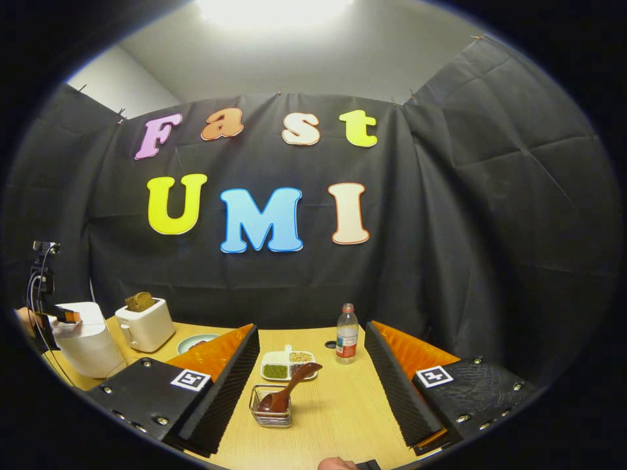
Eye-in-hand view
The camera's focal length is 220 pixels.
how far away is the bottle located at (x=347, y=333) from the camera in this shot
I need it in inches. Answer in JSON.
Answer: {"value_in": 19.9}
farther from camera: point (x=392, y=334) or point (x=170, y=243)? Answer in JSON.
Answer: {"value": "point (x=170, y=243)"}
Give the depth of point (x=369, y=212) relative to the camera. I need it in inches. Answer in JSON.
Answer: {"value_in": 35.7}
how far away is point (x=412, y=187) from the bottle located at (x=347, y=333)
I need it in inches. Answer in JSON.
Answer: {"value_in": 30.0}
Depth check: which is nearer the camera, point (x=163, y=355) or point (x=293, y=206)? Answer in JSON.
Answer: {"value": "point (x=163, y=355)"}
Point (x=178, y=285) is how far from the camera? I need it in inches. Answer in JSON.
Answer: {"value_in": 31.2}
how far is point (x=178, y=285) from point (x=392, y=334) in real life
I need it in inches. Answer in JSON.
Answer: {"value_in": 38.2}
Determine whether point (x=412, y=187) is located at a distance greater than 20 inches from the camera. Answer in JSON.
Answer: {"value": true}
